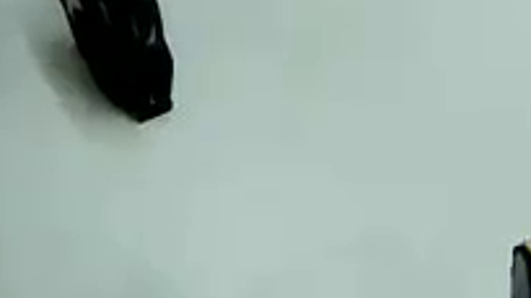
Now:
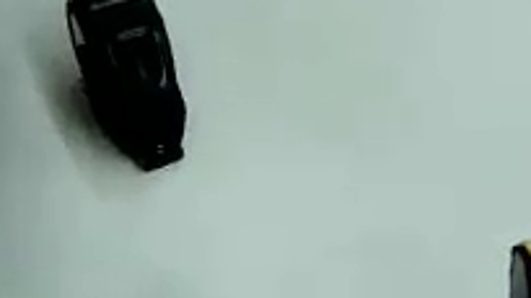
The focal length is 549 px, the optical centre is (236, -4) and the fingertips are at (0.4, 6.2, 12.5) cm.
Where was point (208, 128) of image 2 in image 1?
[193, 106]
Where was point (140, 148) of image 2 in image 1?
[133, 101]
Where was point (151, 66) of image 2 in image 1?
[142, 23]
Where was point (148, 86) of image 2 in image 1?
[140, 43]
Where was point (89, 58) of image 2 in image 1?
[82, 22]
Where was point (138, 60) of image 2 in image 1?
[131, 17]
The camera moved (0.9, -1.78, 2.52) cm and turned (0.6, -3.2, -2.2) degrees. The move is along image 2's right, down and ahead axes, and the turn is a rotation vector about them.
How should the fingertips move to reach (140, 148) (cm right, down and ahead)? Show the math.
Match in image 1: (133, 101)
Lens distortion: too large to triangulate
Depth: about 29.0 cm
Right of the camera: about -5.3 cm
Down from the camera: about 8.3 cm
From the fingertips = (right, down, depth) - fingertips = (-5.3, 8.3, 29.0) - (0.4, 6.2, 12.5) = (-5.7, 2.1, 16.5) cm
Between the fingers? no
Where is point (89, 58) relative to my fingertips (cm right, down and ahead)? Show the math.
Match in image 1: (82, 22)
Lens distortion: small
Without the rotation = (82, 22) rotated by (-0.6, 3.2, 2.2) degrees = (114, 22)
Shift in y = 22 - 58 = -36 px
Pixels from centre = 22 - (-4) = 26 px
Depth = (focal length * move down - pixels from centre * move ahead) / shift = (549 * (-1.78) - 26 * 2.52) / (-36) = (-977.22 - 65.52) / (-36) = -1042.74 / (-36) = 29.0 cm
Right of the camera: about -8.0 cm
Down from the camera: about 3.3 cm
From the fingertips = (right, down, depth) - fingertips = (-8.0, 3.3, 29.0) - (0.4, 6.2, 12.5) = (-8.4, -2.9, 16.5) cm
Between the fingers? no
